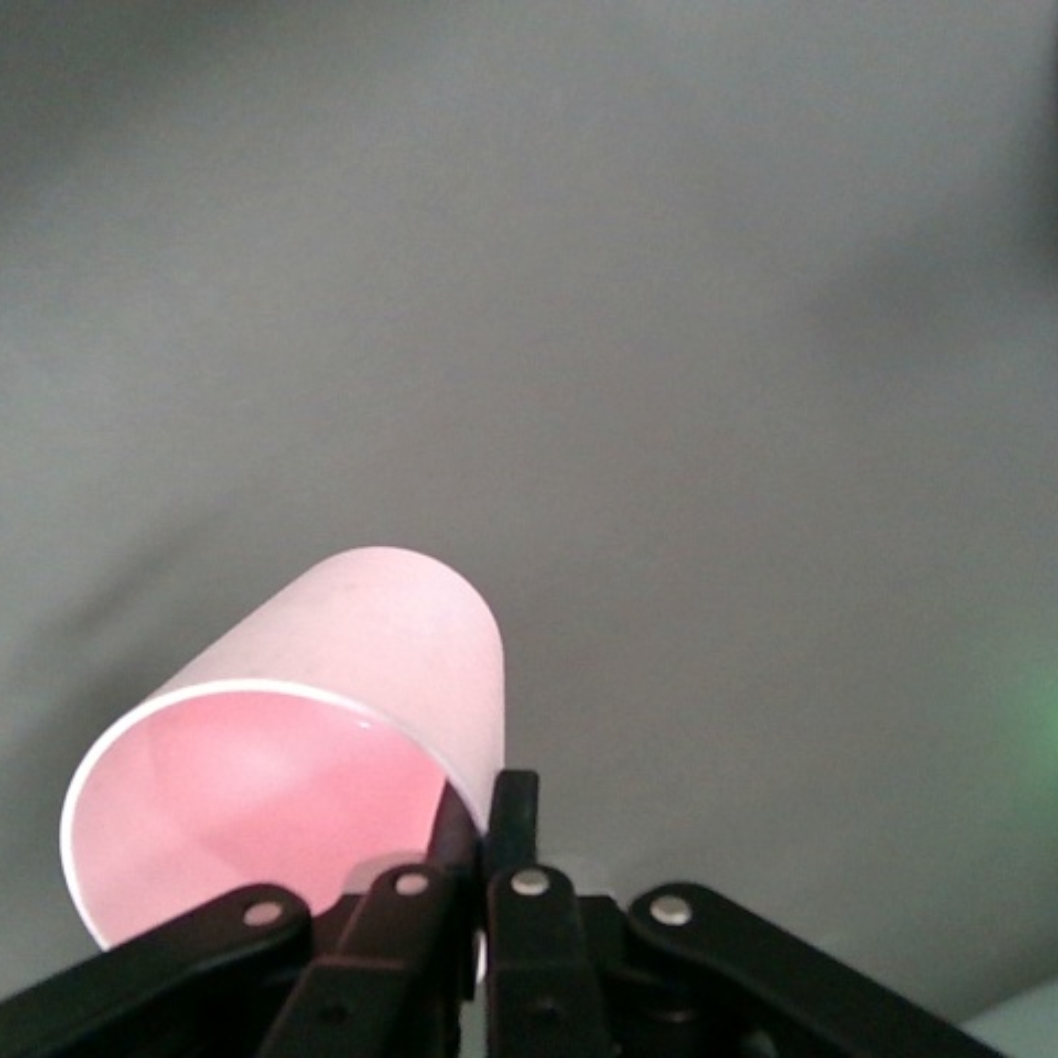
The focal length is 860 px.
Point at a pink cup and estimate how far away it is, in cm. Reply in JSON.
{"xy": [292, 761], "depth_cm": 19.7}
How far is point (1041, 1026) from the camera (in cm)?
79.6
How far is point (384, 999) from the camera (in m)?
0.09
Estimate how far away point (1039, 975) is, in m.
0.77
